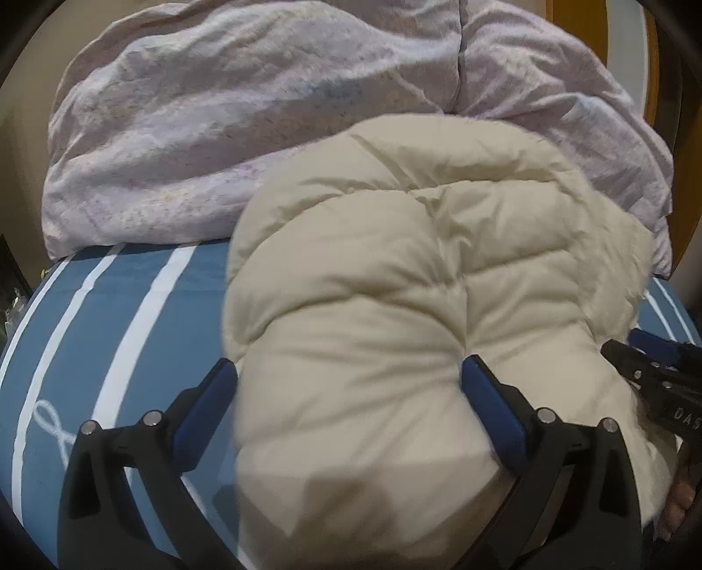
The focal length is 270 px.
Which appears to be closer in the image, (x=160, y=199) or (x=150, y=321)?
(x=150, y=321)

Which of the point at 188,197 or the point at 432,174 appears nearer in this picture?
the point at 432,174

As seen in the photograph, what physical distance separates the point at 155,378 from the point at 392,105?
30.7 cm

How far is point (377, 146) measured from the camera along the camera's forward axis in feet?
0.39

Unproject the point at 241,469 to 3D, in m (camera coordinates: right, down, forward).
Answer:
(-0.036, 0.061, 0.070)

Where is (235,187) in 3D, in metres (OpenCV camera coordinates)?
(-0.109, -0.095, 0.231)

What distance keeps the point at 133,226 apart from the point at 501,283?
33.8cm

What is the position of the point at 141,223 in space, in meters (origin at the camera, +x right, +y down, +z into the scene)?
(-0.228, -0.069, 0.226)

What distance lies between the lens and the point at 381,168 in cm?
11.6

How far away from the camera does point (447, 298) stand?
4.22 inches

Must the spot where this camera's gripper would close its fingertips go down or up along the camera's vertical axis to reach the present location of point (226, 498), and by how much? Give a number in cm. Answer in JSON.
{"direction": "down", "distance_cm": 7.9}

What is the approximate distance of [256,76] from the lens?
0.18 meters

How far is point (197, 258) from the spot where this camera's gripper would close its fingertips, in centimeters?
19.7

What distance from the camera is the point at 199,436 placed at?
6.7 centimetres

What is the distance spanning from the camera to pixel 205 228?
0.24 metres

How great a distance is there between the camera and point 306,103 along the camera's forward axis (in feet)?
0.67

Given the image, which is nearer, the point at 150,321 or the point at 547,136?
the point at 150,321

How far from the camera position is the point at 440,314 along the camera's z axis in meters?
0.10

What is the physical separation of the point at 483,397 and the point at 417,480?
39mm

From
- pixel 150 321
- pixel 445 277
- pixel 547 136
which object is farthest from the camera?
pixel 547 136

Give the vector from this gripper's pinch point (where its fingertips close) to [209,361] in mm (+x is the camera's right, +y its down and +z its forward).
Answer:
(-95, 16, 32)

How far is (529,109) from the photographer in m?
0.20

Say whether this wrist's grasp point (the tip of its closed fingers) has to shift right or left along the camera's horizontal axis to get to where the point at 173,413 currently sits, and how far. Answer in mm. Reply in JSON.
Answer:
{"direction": "left", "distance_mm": 54}

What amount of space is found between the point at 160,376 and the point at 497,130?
273mm

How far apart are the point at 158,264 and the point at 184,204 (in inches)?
2.69

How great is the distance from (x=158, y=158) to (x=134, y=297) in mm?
146

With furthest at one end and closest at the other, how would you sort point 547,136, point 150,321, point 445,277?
1. point 547,136
2. point 150,321
3. point 445,277
